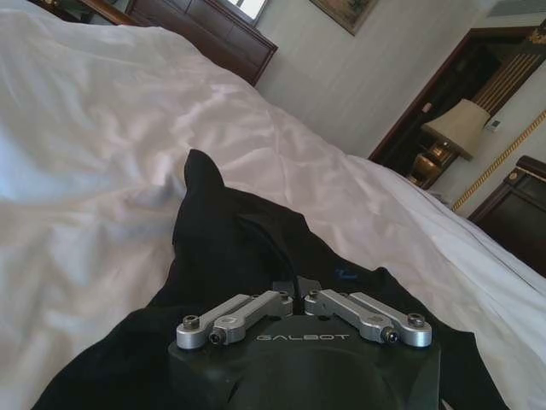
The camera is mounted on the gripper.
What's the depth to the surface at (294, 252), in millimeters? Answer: around 389 millimeters
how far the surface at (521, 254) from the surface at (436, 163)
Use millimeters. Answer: around 917 millimeters
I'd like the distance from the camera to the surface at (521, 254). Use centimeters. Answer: around 181.0 centimeters
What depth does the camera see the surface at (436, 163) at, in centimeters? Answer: around 250.4 centimeters
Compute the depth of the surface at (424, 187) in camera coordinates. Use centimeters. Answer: around 255.4 centimeters
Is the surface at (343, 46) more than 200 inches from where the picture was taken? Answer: no
